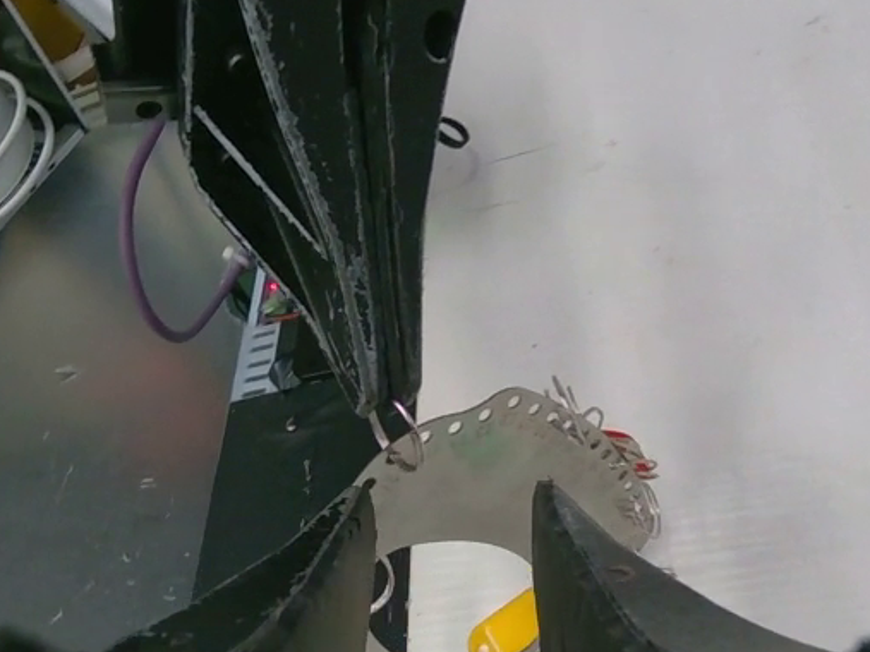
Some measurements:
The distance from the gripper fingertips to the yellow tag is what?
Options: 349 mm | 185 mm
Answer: 185 mm
